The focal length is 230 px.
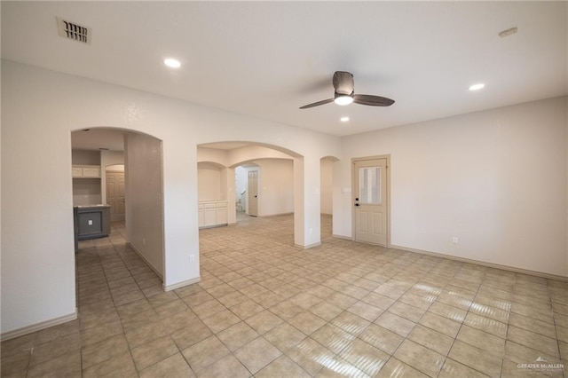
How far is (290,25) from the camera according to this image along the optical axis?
1.91 meters

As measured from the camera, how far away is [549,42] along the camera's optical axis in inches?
85.5

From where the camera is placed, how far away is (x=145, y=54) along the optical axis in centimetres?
233

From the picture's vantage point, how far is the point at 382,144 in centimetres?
569

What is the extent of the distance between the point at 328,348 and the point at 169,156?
3187 millimetres

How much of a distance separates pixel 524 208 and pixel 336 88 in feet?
13.2

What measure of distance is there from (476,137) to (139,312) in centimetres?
617

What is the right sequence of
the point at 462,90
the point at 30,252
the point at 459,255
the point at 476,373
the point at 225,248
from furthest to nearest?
the point at 225,248
the point at 459,255
the point at 462,90
the point at 30,252
the point at 476,373

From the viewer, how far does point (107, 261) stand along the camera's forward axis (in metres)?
4.75

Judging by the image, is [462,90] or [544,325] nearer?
[544,325]

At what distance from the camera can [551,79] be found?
2.99 meters

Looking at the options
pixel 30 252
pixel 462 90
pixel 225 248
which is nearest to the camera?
pixel 30 252

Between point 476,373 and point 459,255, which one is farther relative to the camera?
point 459,255

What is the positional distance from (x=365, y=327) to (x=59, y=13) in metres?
3.97

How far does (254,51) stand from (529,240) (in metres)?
5.25

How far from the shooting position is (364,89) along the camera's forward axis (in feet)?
10.5

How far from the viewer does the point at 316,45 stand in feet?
7.15

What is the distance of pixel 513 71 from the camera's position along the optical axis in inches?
108

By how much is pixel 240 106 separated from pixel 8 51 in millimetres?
2555

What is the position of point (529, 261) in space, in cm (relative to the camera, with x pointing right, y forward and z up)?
(418, 390, -123)

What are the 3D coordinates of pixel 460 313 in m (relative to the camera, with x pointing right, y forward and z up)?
(2.13, 2.77, -1.51)

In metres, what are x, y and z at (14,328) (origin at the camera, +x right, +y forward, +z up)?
(-2.80, 2.39, -1.45)
